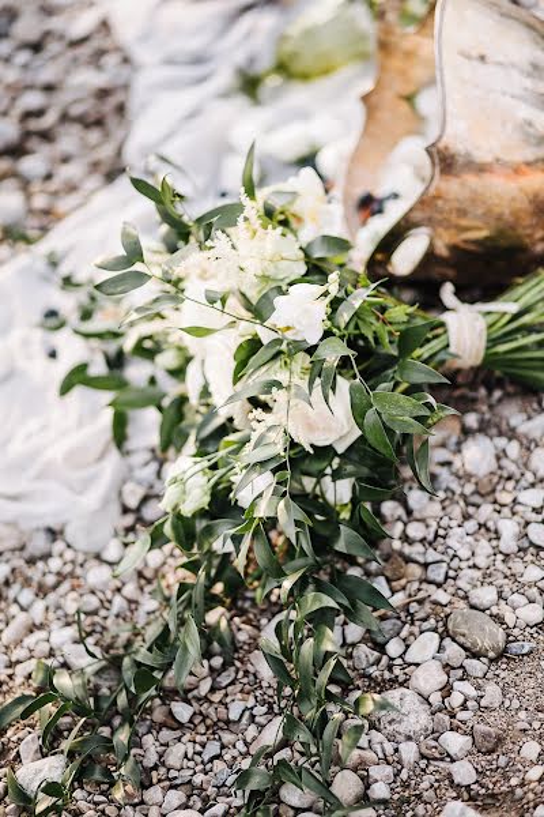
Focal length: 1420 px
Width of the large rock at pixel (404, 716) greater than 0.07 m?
no
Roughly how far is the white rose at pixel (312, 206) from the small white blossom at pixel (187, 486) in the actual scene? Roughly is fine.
0.3 m
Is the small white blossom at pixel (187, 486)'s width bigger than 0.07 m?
no
